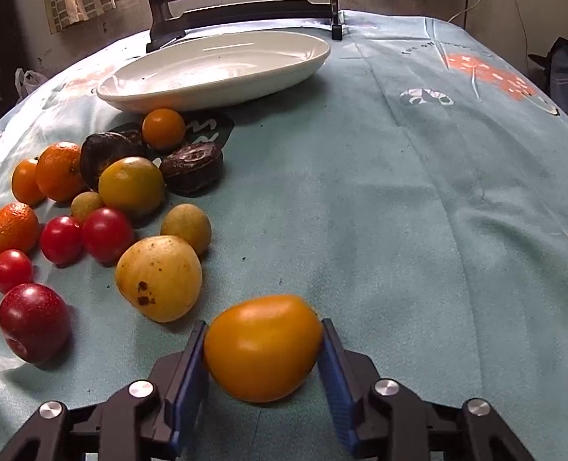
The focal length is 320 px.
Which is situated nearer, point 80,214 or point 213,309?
point 213,309

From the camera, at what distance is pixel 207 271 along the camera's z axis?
154mm

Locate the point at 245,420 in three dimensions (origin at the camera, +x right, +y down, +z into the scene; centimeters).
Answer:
(-1.3, 7.0, 10.1)

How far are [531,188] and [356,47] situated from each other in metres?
0.321

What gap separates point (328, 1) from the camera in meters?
0.933

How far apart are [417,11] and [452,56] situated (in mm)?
820

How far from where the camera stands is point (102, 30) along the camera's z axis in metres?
1.044

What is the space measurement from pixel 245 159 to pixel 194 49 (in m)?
0.282

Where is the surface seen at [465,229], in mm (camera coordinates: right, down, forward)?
(100, -2, 153)

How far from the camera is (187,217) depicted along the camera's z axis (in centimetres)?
14.9

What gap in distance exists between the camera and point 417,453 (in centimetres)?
5.1

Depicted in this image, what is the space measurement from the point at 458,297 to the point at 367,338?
4.8 cm

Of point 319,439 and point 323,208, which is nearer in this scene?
point 319,439

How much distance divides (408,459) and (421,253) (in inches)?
4.39

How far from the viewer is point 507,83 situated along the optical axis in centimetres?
30.2

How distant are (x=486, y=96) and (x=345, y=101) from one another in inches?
6.47

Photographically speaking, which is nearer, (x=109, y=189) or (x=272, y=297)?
(x=272, y=297)

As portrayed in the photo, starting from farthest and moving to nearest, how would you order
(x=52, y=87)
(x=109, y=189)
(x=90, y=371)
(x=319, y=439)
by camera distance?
1. (x=52, y=87)
2. (x=109, y=189)
3. (x=90, y=371)
4. (x=319, y=439)

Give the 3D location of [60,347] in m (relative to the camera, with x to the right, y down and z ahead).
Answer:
(-0.106, 0.055, 0.116)

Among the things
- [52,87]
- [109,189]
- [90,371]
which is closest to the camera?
[90,371]

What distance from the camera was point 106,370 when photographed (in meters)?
0.116

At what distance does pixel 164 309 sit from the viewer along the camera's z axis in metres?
0.118

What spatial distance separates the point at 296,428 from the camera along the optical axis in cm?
9.8
